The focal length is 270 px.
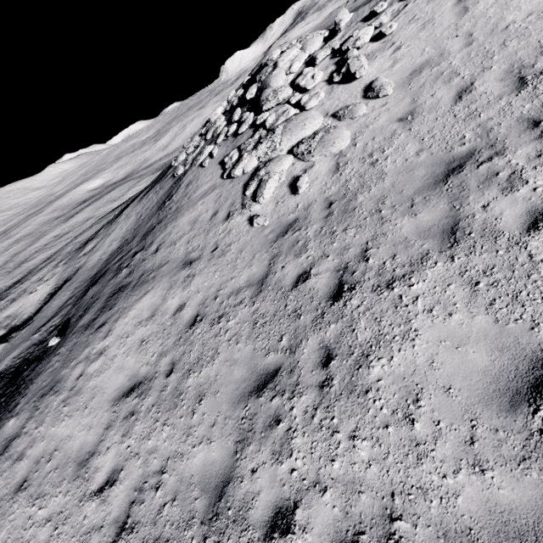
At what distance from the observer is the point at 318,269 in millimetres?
6090

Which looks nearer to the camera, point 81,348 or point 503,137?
point 503,137

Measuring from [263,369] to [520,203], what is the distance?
5.31 metres

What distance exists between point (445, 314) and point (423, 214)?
2.20 m

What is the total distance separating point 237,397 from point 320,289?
2703 mm

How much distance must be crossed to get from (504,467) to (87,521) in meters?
7.26

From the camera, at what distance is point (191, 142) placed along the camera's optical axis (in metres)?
20.7

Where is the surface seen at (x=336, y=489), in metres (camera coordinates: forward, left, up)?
(3.65, -0.87, -2.93)

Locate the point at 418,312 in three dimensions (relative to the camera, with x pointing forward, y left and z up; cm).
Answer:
(435, -236, -66)

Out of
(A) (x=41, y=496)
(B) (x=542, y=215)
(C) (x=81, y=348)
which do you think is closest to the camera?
(B) (x=542, y=215)

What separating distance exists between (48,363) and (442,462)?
12.9 metres

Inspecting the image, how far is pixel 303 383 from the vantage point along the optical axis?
4.73 metres

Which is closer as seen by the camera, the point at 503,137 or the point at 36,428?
the point at 503,137

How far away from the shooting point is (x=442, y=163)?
19.2ft

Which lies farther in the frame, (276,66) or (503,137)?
(276,66)

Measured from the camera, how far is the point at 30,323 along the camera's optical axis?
17516 millimetres

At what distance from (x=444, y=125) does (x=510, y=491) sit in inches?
272

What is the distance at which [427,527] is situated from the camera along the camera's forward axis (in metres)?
3.03

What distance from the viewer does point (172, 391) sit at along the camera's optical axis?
6.31 m

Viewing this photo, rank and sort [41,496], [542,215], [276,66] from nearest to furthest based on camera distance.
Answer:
[542,215] < [41,496] < [276,66]

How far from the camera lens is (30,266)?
6366cm

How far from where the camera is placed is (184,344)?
708cm

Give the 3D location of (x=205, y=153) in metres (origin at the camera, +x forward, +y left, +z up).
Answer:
(14.72, 3.56, 6.42)
